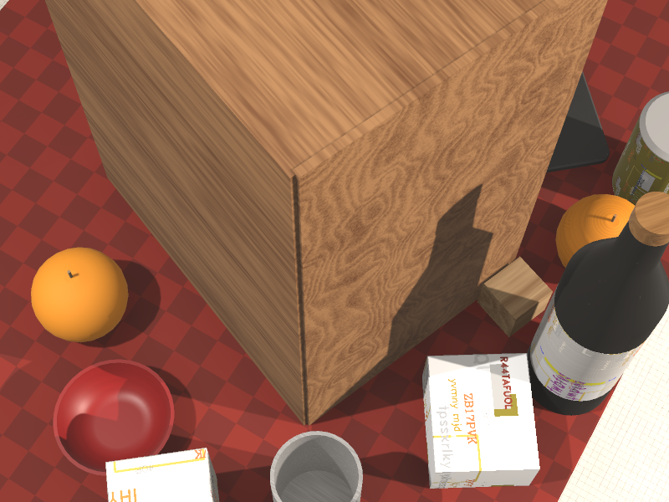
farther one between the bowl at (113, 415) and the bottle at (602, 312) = bowl
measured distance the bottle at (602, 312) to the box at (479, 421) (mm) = 166
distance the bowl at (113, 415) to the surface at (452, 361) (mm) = 287
